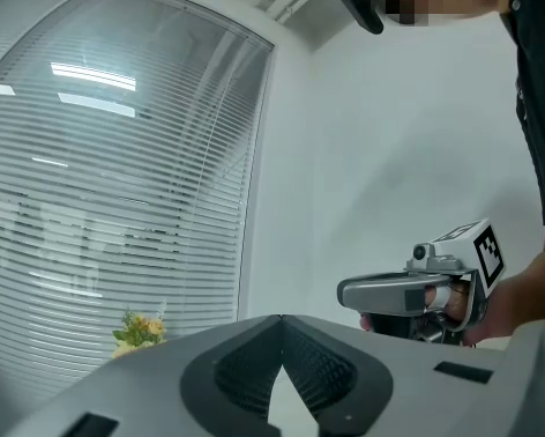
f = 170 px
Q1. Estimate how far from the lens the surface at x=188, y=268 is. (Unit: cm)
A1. 44.2 cm

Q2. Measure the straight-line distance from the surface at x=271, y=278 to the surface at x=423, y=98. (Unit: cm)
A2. 77.9 cm

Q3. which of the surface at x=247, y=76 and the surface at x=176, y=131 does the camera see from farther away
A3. the surface at x=247, y=76

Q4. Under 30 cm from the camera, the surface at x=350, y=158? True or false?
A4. false

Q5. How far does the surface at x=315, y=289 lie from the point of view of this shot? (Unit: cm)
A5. 58.8 cm

